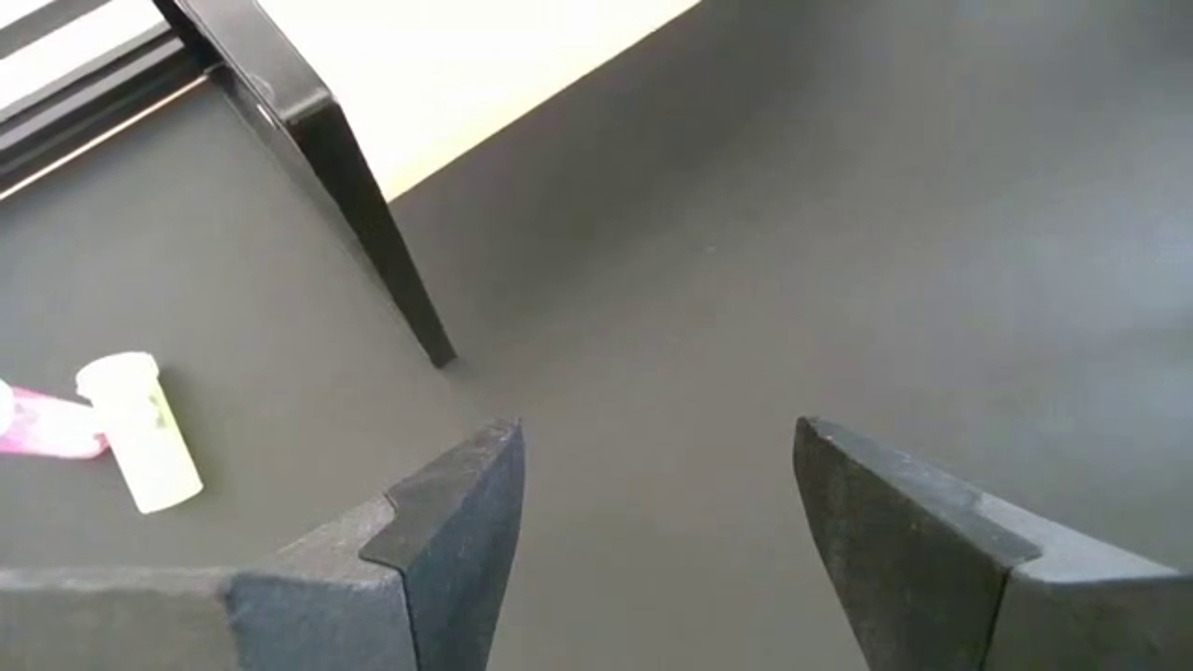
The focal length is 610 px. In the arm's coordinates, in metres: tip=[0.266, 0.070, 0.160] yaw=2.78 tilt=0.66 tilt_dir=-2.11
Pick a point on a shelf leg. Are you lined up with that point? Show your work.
Shelf leg: at (373, 243)
Spot straight below the gripper: (574, 496)
Error right in the picture: about -0.066 m
Error up in the picture: about 0.058 m
Picture right, in the arm's axes = (cos(yaw), sin(yaw)) = (cos(2.78), sin(2.78)) = (-0.935, 0.354)
Picture up, in the arm's axes = (-sin(yaw), cos(yaw)) = (-0.354, -0.935)
Move = error right * picture right + error up * picture up = -0.066 * (-0.935, 0.354) + 0.058 * (-0.354, -0.935) = (0.041, -0.078) m
Goal = tip + move = (0.266, 0.070) + (0.041, -0.078) = (0.307, -0.008) m
Distance to move = sqrt(0.041^2 + (-0.078)^2) = 0.088 m
Lined up (within 0.02 m)? 0.088 >= 0.02, so no
